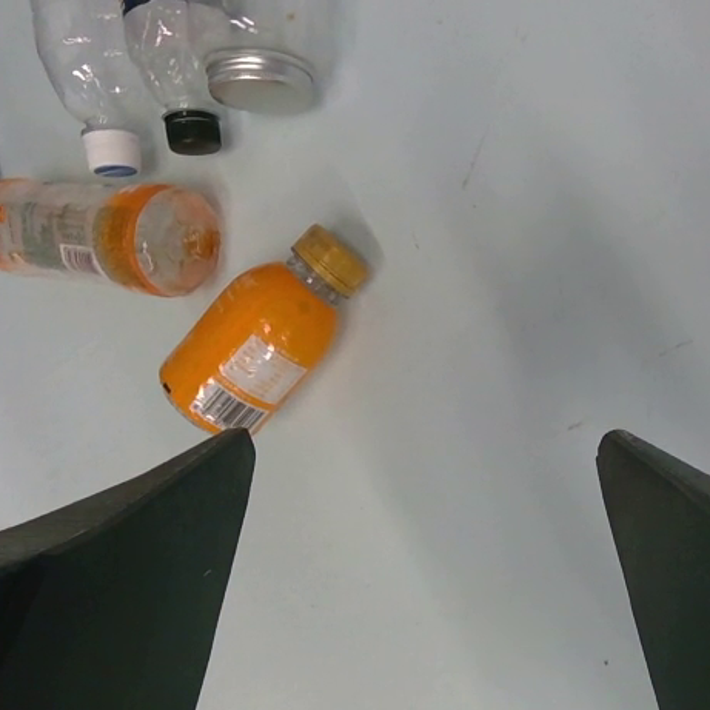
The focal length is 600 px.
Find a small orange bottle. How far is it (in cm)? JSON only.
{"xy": [265, 331], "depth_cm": 29.5}
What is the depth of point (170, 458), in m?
0.411
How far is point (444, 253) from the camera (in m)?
0.315
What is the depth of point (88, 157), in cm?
35.8
